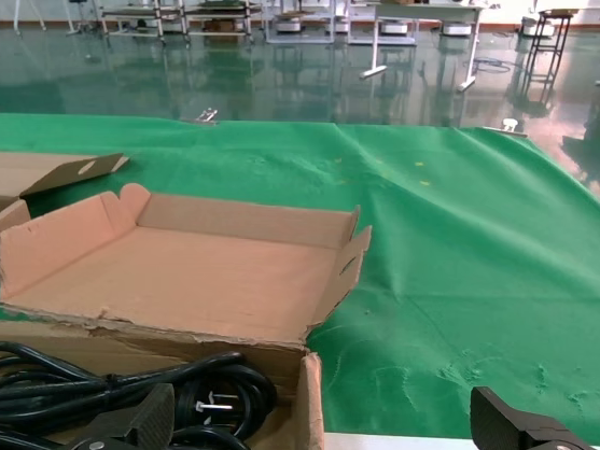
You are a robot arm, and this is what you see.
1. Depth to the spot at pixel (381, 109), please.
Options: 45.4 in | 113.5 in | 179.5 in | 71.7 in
113.5 in
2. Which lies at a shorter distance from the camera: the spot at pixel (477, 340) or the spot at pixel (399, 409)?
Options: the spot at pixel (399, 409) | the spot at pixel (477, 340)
the spot at pixel (399, 409)
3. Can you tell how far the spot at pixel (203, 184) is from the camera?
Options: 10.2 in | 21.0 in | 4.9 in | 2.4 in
21.0 in
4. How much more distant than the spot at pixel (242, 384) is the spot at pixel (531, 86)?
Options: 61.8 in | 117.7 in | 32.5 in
117.7 in
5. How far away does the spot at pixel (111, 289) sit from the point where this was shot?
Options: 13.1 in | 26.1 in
13.1 in
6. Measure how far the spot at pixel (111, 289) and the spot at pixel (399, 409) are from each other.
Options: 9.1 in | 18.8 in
9.1 in
